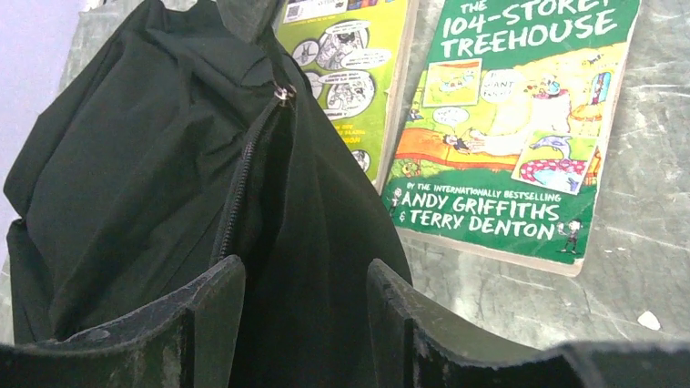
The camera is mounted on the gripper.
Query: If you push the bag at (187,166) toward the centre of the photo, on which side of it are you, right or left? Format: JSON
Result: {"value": "left"}
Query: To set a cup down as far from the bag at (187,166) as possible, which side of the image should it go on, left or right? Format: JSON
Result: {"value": "right"}
